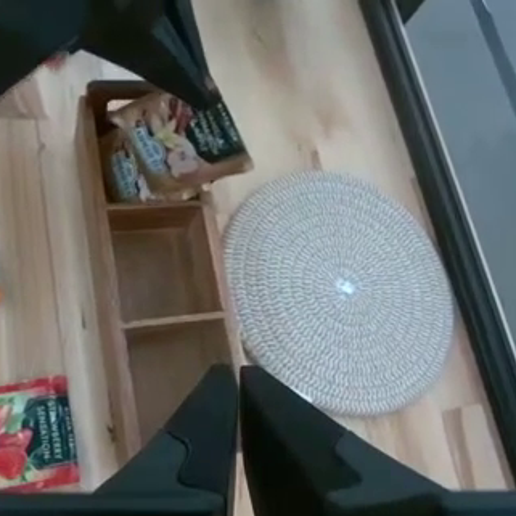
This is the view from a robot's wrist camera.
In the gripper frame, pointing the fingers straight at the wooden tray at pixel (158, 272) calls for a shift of 3.0 cm left and 5.9 cm down.
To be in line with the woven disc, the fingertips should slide 10.5 cm right.
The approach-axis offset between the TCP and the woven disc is 28.5 cm.
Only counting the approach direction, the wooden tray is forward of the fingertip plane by 25.1 cm.
